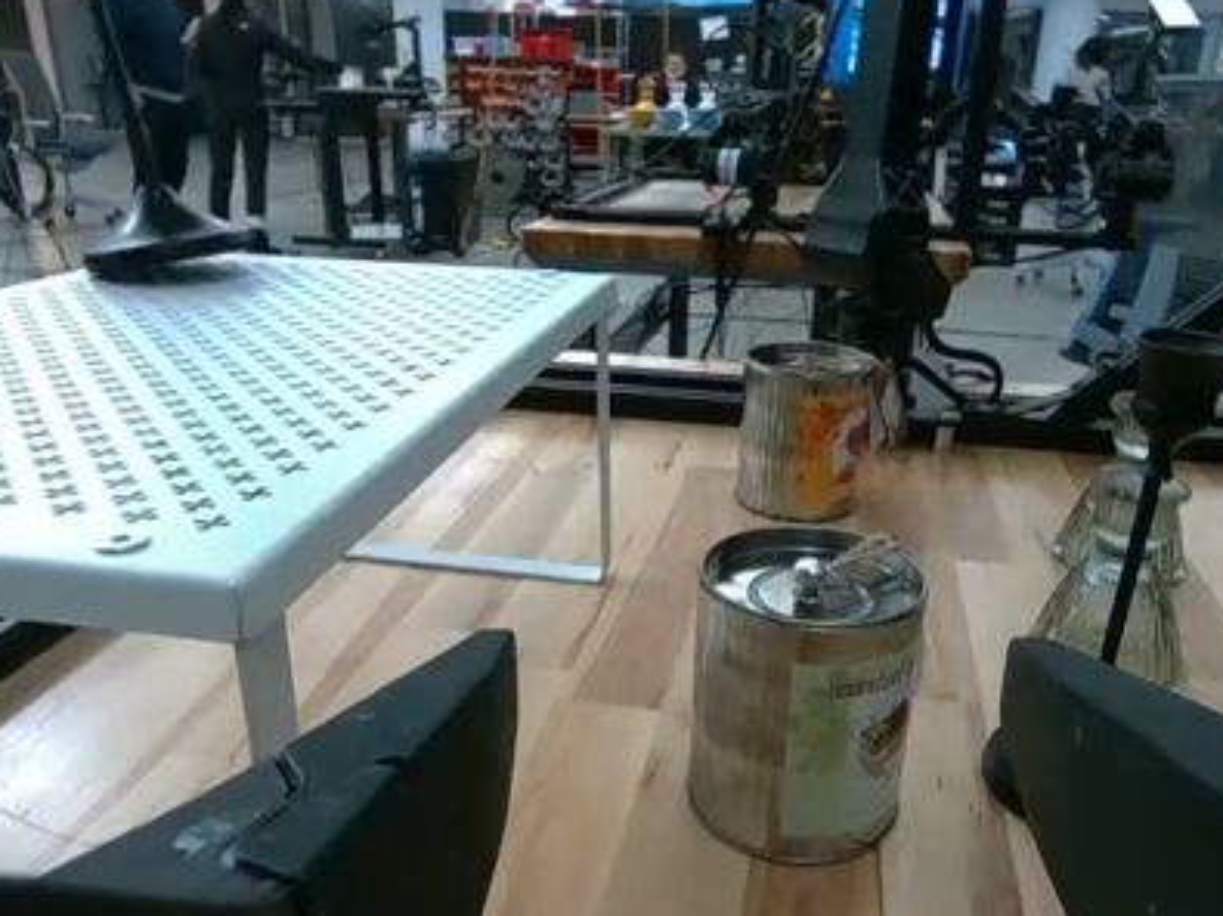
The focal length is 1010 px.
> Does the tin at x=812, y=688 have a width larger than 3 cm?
yes
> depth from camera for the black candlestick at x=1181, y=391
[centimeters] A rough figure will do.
31 cm
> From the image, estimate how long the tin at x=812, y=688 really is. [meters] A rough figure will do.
0.11 m
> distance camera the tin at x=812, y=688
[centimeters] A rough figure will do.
31 cm
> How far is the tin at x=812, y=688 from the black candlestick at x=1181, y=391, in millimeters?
147 mm
